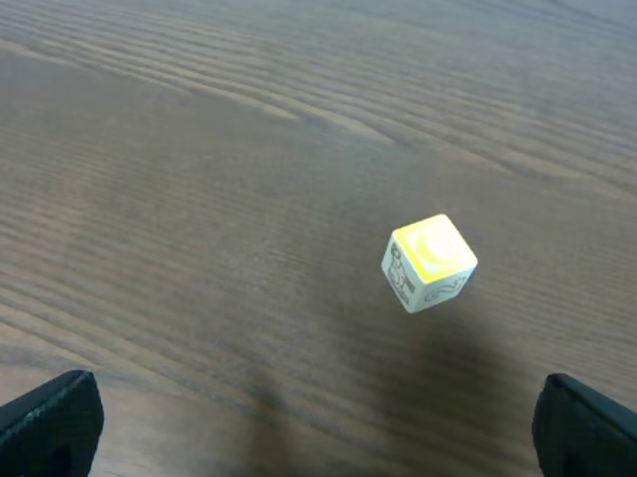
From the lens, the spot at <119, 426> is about 18.7 cm away.
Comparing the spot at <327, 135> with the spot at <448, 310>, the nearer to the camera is the spot at <448, 310>.
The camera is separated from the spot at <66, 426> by 8.4 cm.
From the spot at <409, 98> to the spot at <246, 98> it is 10.8 cm.
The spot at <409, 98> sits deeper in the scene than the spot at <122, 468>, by 14.0 cm.
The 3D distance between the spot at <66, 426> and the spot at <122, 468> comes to 11.3 cm.
